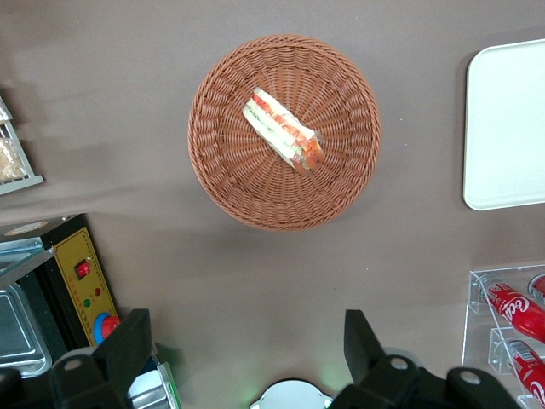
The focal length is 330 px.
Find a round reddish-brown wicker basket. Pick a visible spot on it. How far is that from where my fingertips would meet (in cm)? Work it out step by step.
Where the fingertips would meet: pixel (250, 314), depth ≈ 16.3 cm
Round reddish-brown wicker basket: pixel (221, 170), depth ≈ 55.1 cm
Forward = object depth - fingertip depth = 55.1 - 16.3 = 38.8 cm
Right of the fingertips ≈ -7.6 cm
Down from the fingertips ≈ -11.6 cm
Total distance = √(forward² + right² + down²) = √(38.8² + (-7.6)² + (-11.6)²) = 41.2 cm
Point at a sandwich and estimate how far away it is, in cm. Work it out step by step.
Position in the image: (281, 128)
Opposite edges: (271, 145), (295, 117)
Apparent span = √((295 - 271)² + (145 - 117)²) = 37 px
Physical span ≈ 5.0 cm
Distance from the camera = focal length · physical span / apparent span = 330 · 5.0 / 37 = 44.6 cm
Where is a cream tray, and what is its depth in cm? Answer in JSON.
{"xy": [507, 128], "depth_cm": 54.6}
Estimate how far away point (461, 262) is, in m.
0.62
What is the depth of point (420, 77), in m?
0.53
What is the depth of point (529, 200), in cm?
58.0
